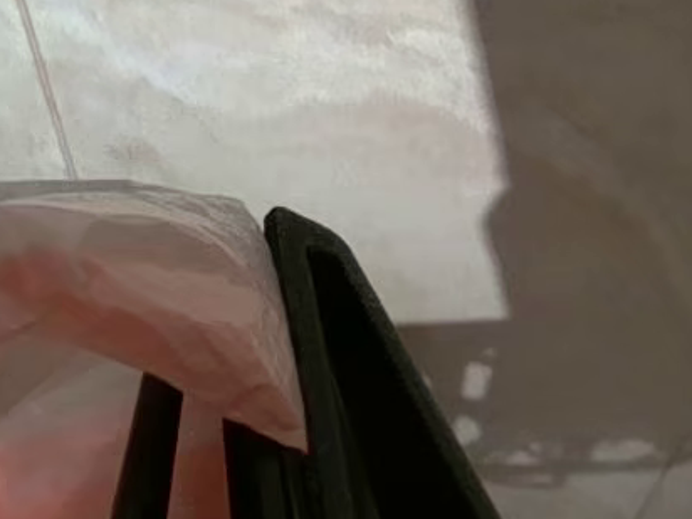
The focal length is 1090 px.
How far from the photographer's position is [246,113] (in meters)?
0.41

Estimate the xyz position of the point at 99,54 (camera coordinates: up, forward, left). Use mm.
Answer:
(73, 379, 89)

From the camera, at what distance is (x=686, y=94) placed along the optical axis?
41.9 centimetres

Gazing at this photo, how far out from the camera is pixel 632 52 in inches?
15.73

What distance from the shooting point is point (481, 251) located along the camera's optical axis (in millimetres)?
490

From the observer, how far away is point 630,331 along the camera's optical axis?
55.2 centimetres

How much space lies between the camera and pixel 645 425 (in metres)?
0.63

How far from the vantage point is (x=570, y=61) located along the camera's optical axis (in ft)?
1.31

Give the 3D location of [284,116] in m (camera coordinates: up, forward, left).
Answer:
(0.054, 0.412, 0.025)

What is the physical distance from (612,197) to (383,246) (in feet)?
0.31

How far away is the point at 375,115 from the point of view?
41.5 cm

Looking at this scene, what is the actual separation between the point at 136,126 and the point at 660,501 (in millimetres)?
457

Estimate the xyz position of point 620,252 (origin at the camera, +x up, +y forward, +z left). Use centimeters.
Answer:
(0.3, 49.6, -11.5)

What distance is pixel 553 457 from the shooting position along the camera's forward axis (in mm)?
660
